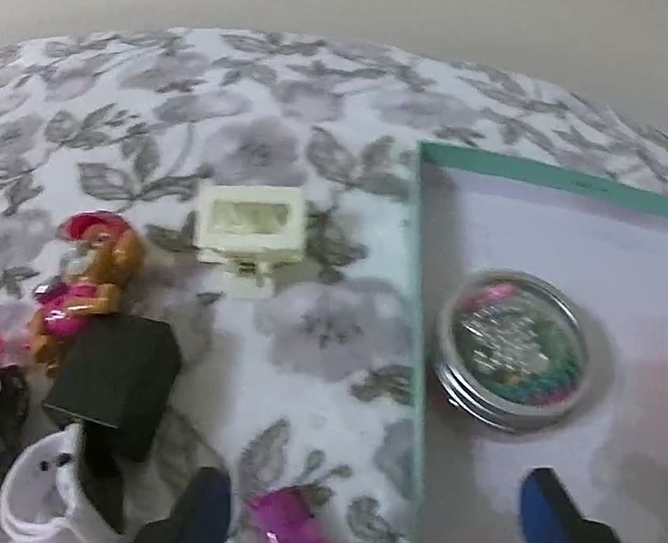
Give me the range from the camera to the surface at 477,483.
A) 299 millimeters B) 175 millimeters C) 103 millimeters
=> B
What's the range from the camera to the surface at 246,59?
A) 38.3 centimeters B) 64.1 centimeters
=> A
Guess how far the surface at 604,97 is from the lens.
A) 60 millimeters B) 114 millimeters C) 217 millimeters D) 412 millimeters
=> D
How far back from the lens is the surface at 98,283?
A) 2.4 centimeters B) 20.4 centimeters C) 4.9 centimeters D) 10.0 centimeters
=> B
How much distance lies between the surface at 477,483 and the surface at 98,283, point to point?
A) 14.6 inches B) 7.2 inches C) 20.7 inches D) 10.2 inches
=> B
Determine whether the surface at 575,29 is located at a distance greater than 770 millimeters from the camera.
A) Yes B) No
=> B
